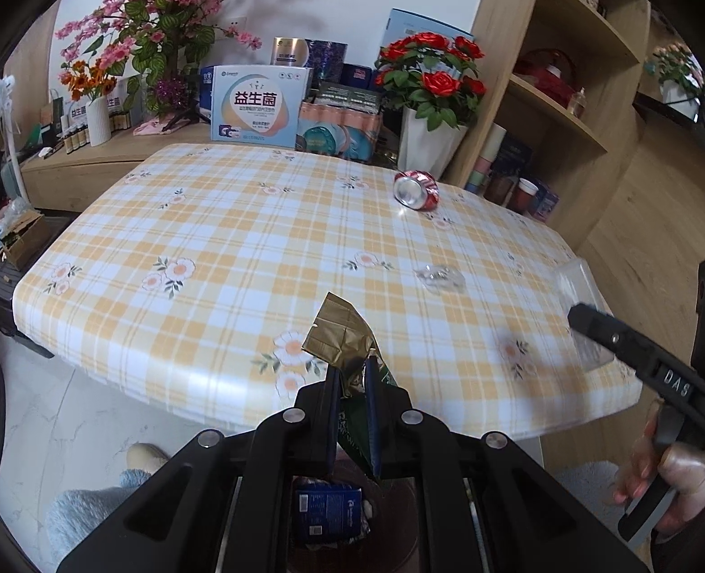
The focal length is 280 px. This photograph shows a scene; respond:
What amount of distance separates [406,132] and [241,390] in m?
0.670

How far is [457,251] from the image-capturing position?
44.1cm

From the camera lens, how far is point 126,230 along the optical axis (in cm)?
30.6

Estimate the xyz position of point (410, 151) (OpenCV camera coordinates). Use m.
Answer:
(0.150, -0.346, 0.644)

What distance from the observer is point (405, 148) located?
25.69 inches

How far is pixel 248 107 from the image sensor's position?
599 millimetres

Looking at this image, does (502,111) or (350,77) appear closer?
(350,77)

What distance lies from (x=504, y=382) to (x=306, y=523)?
0.459 m

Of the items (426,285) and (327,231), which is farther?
(327,231)

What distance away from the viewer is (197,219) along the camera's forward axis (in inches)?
13.93

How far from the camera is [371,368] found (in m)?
0.108

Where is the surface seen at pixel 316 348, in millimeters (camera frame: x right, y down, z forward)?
(-18, 30, 132)

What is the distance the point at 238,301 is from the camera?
27.6cm

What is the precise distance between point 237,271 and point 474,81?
2.217 feet

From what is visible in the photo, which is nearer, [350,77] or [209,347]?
[209,347]

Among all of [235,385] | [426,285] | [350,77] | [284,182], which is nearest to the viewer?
[235,385]

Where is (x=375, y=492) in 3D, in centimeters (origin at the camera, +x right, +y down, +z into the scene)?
(5.1, 45.1, 48.6)

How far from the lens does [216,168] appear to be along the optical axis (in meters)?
0.475

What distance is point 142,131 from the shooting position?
0.670 m

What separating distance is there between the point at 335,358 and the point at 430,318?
22.1cm

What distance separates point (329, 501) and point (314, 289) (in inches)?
17.78

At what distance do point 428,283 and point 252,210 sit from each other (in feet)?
0.920

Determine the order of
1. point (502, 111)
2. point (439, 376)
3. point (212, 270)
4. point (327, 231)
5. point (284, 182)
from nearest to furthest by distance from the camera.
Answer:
1. point (439, 376)
2. point (212, 270)
3. point (327, 231)
4. point (284, 182)
5. point (502, 111)
